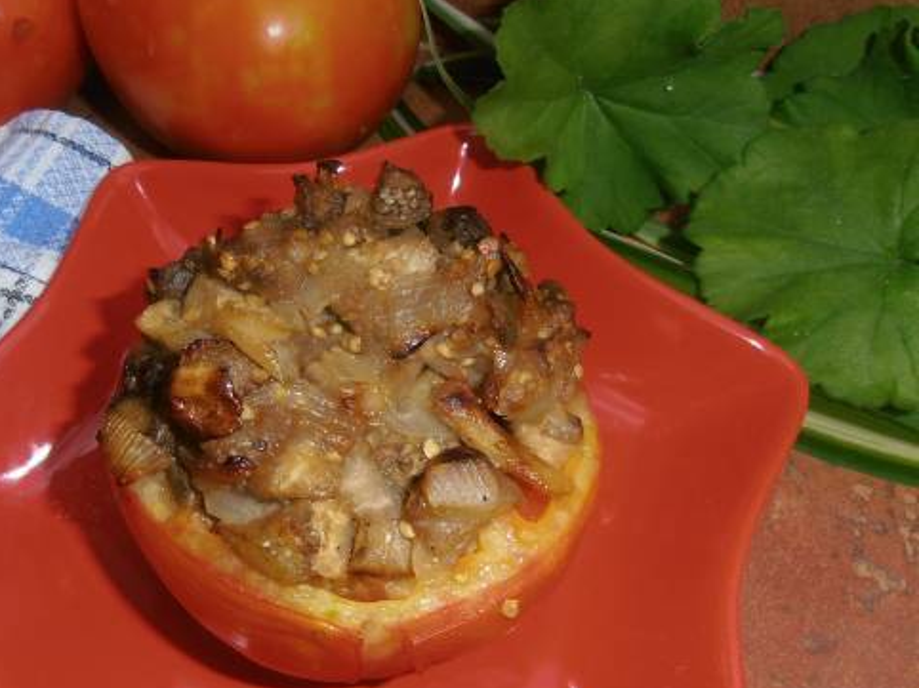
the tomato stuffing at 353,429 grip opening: 90mm
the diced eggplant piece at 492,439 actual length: 30mm
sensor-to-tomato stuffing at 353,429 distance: 320mm
